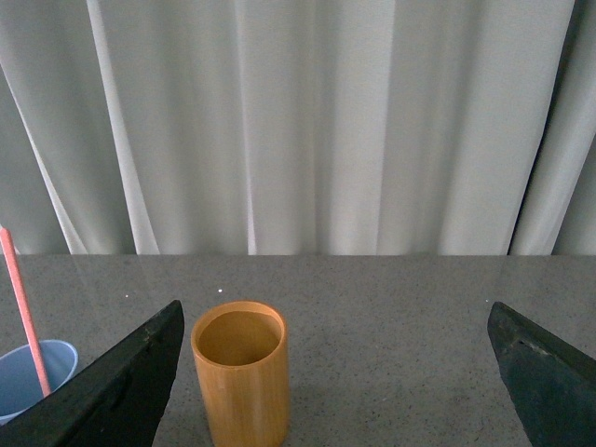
I need to move sideways to line up with the cup, and the move is 253 mm to the left.
The left/right displacement of the holder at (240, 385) relative to the tool tip is 54 mm to the left.
To be level with the holder, the gripper must still advance 114 mm.
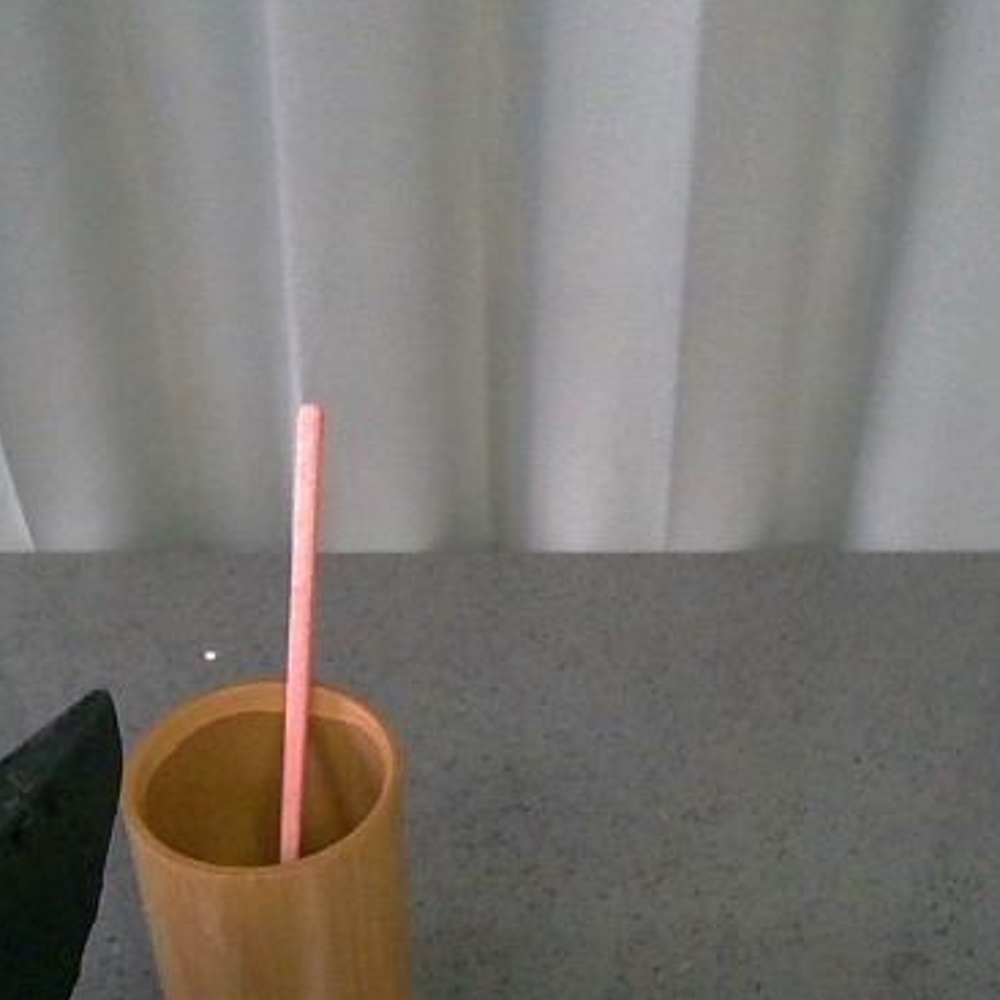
I need to move sideways to line up with the holder at (271, 941), and the move is 59 mm to the left.
To be level with the holder at (271, 941), the gripper must still advance 117 mm.
